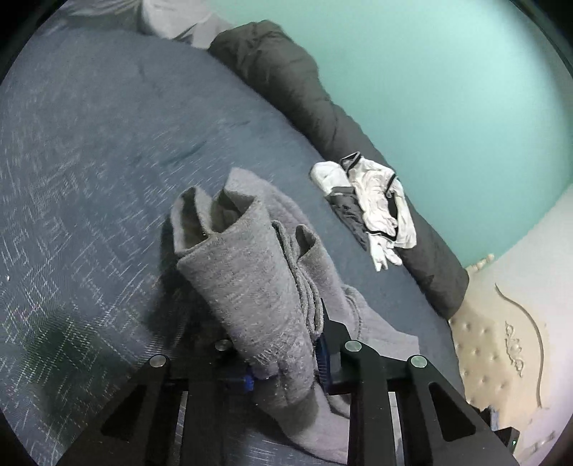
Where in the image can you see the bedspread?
[90,143]

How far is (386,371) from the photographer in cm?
6.4

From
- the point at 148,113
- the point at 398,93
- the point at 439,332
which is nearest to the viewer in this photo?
the point at 148,113

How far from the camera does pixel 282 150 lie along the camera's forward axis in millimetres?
496

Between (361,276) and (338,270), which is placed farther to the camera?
(361,276)

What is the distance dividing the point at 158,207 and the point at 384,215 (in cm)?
76.7

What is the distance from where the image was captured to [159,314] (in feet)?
0.385

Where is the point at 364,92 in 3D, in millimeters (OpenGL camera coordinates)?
(364, 721, -832)

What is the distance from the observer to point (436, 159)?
92.4 cm

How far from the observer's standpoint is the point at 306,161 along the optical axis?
1.912ft

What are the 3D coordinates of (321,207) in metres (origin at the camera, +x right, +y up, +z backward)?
(0.072, 0.077, -0.474)

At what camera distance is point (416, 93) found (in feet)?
2.521

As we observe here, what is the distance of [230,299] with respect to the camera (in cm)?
6.8

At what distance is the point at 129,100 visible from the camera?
176 millimetres

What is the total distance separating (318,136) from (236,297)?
727 mm

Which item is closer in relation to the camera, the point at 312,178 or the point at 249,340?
the point at 249,340

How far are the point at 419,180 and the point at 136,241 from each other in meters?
1.248

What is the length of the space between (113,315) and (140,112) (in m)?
0.232
